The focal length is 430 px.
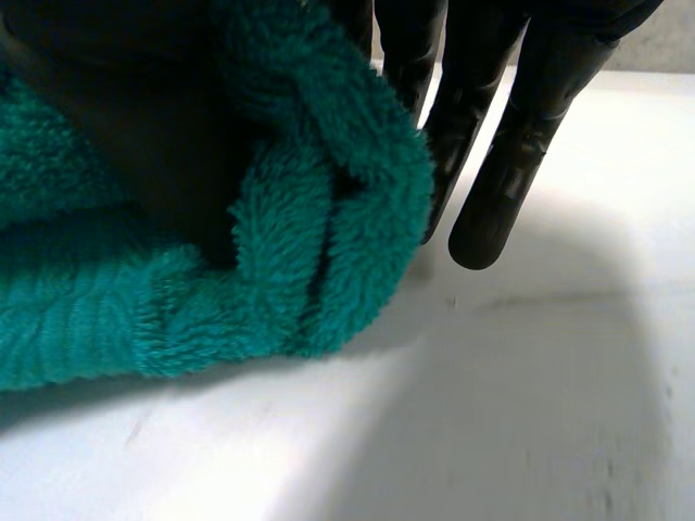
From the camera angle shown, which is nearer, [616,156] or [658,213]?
[658,213]

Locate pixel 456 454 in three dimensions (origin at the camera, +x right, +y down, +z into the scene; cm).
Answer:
(2.1, 3.6, 7.8)

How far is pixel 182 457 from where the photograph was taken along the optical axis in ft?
0.26

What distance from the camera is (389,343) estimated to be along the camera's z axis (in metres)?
0.10

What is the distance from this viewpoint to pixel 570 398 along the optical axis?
8.8 cm

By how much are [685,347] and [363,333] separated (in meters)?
0.08

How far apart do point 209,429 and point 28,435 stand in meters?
0.04

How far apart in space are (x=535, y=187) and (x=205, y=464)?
170 mm

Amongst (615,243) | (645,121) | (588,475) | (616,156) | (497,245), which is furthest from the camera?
(645,121)

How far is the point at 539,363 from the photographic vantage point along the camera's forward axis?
0.319ft

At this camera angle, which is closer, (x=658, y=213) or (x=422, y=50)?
(x=422, y=50)

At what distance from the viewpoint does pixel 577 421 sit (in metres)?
0.08

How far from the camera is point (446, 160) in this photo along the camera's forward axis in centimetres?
12.8

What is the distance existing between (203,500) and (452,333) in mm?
66

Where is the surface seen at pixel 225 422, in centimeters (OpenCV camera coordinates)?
(-2.4, 3.3, 8.6)

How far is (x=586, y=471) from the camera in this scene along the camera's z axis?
0.244 feet

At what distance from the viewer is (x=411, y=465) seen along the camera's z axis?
77 mm

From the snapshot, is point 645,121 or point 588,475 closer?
point 588,475

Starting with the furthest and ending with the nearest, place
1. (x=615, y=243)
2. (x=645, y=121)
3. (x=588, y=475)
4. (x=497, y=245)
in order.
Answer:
(x=645, y=121)
(x=615, y=243)
(x=497, y=245)
(x=588, y=475)

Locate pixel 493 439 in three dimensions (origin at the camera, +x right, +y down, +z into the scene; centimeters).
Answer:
(2.8, 3.5, 8.1)

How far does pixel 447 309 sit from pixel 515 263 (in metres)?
0.04

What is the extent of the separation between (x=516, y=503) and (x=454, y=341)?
0.131 ft

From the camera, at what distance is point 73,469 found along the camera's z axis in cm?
7.8
